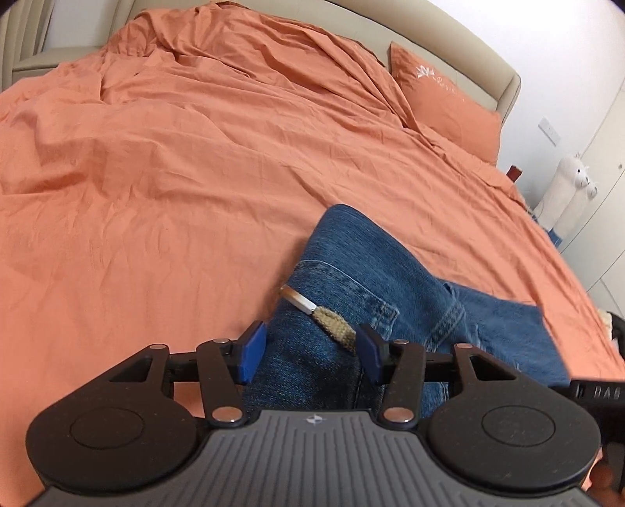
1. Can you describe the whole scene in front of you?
I'm looking across a bed with rumpled orange bedding, an orange pillow and a beige headboard. A folded piece of blue denim clothing lies on the bed right by my black gripper with blue fingertips. Behind the bed are a white wall and pale cabinet doors.
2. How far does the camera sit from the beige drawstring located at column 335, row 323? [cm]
15.7
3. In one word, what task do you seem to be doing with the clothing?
Folding
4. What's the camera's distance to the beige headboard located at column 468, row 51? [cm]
99.7
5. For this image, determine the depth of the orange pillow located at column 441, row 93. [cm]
94.7
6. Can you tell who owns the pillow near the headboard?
No, I can't tell who owns the pillow from this photo.
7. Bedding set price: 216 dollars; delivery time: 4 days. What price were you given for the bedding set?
The bedding set's price is 216 dollars.
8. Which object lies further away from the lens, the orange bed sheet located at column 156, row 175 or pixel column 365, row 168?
pixel column 365, row 168
